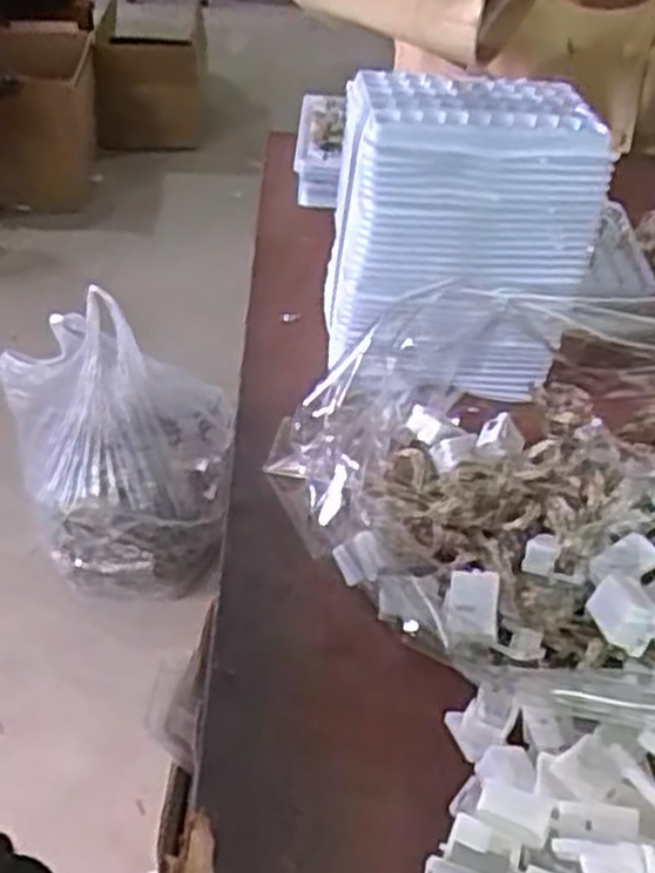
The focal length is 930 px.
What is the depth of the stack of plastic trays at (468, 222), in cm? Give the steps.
Endpoints: (480, 75), (482, 396)
Physical size ≈ 18.5 cm
Apparent size = √((482 − 480)² + (396 − 75)²) = 321 px
Distance from the camera = focal length × physical size ÷ apparent size = 930 × 18.5 ÷ 321 = 53.6 cm
